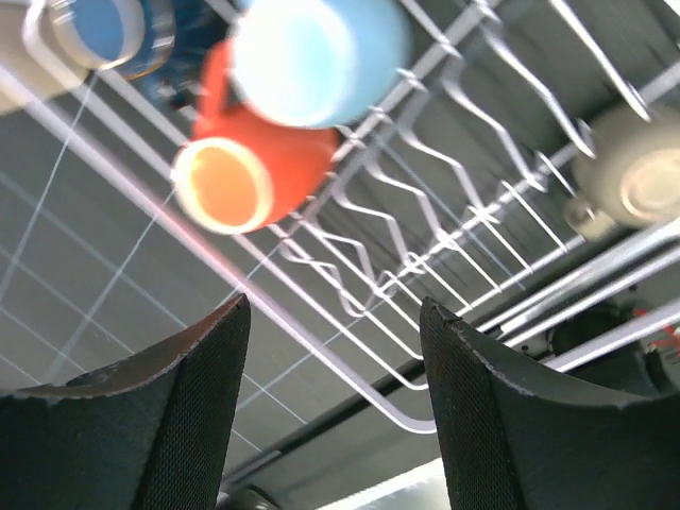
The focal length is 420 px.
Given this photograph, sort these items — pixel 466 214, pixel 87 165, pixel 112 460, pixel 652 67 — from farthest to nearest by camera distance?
pixel 87 165, pixel 466 214, pixel 652 67, pixel 112 460

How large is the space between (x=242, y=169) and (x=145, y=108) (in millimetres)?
201

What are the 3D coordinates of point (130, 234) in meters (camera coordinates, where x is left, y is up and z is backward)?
(0.225, 0.022, -0.440)

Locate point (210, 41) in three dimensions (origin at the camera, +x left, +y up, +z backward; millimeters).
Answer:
(93, 151, -292)

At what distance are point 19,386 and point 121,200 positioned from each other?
17.49 inches

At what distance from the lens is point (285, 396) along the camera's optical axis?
0.51 meters

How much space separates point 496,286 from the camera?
1.193ft

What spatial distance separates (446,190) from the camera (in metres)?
0.34

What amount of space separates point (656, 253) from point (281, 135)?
0.30m

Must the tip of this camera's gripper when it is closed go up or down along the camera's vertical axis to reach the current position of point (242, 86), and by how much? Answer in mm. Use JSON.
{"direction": "up", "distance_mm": 101}

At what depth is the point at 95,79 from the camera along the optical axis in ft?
1.19

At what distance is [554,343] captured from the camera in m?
0.36

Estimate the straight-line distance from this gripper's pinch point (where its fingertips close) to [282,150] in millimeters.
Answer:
124

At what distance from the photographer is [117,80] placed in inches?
14.13

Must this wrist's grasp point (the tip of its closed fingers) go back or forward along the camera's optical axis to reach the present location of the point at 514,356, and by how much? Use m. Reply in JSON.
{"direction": "back", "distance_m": 0.057}

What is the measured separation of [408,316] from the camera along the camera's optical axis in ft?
1.33

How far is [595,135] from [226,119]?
227 millimetres

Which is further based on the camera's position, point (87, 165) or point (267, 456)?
point (267, 456)

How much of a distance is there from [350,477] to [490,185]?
0.43 meters

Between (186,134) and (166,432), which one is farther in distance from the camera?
(186,134)

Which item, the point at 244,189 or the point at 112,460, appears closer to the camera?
the point at 112,460

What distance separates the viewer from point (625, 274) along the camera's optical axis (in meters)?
0.33

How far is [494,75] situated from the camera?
0.949 feet

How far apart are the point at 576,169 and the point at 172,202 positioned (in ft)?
1.14

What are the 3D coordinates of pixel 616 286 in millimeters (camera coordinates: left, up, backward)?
(-222, -26, -333)

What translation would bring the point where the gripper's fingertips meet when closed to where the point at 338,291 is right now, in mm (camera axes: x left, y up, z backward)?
(0, -18, -261)

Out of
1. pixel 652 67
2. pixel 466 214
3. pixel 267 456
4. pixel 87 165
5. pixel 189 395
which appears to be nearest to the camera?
pixel 189 395
